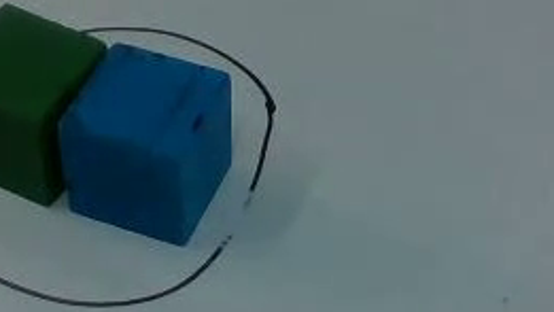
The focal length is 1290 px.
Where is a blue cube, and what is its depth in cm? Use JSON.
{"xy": [143, 134], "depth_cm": 46.5}
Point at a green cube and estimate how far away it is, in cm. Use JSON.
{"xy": [11, 77], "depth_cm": 48.5}
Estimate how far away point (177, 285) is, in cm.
48.5
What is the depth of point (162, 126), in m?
0.468
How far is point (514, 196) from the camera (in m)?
0.517
